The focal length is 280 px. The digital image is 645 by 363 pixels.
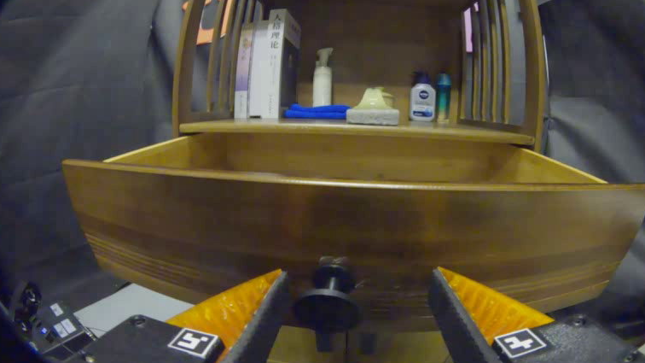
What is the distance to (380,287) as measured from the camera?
0.16 metres

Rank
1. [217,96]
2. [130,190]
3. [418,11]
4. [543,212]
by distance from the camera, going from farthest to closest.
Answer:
[418,11], [217,96], [130,190], [543,212]

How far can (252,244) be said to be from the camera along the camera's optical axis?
164 mm

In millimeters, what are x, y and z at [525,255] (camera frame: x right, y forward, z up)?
(132, 140, -61)

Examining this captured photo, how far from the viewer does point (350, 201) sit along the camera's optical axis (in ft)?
0.48

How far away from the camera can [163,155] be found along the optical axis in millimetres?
298

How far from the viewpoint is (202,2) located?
33.9 centimetres

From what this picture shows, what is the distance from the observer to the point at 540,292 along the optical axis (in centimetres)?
14.7

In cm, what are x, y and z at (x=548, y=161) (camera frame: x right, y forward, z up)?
(25.4, 23.4, 2.2)

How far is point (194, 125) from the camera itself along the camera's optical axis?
369 mm

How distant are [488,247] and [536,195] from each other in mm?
48

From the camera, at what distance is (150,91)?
1.02 m

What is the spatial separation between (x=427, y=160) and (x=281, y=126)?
22.1cm

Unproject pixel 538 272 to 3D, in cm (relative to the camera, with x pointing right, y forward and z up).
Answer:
(15.2, 14.2, -8.0)

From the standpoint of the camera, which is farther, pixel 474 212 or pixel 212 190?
pixel 212 190

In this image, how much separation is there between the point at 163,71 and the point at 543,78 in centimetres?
133.6

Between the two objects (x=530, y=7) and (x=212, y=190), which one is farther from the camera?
(x=530, y=7)

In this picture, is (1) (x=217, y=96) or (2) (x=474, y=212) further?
(1) (x=217, y=96)

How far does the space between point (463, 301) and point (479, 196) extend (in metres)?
0.07

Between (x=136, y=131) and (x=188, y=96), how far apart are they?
957 millimetres

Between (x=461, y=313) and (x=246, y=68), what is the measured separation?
589 mm

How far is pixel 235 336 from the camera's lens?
84 mm

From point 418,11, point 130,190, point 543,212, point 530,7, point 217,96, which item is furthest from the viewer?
point 418,11
